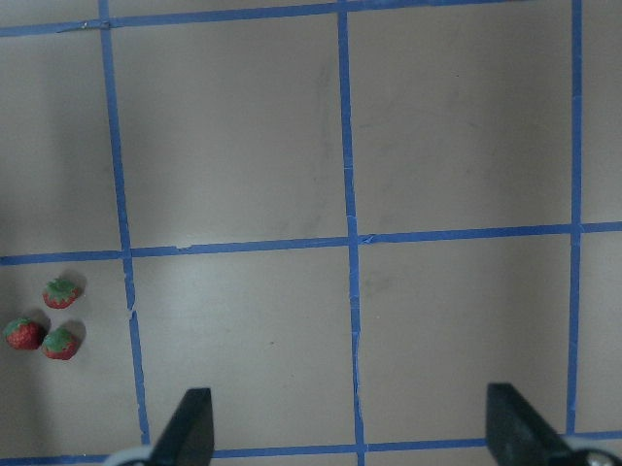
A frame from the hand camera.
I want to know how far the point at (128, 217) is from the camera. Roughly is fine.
around 48 centimeters
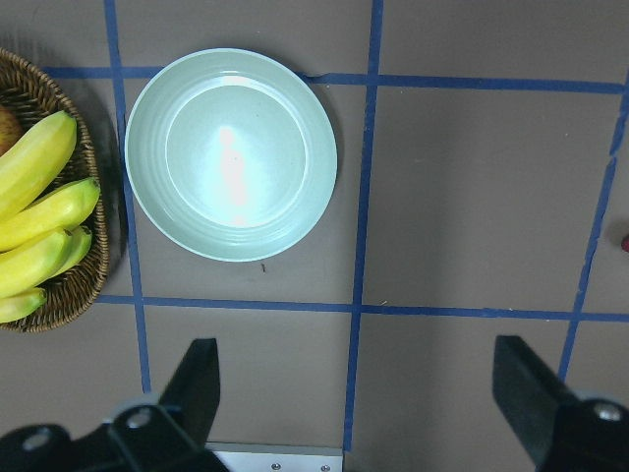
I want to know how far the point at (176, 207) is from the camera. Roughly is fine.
around 45 centimeters
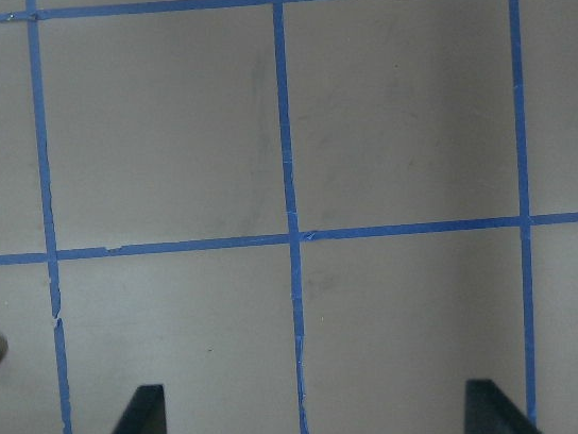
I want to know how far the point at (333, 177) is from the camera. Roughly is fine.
around 50 centimeters
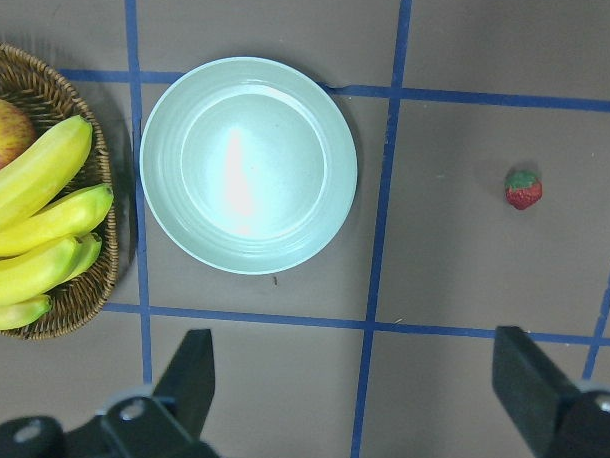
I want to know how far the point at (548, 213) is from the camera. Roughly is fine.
around 45 centimeters
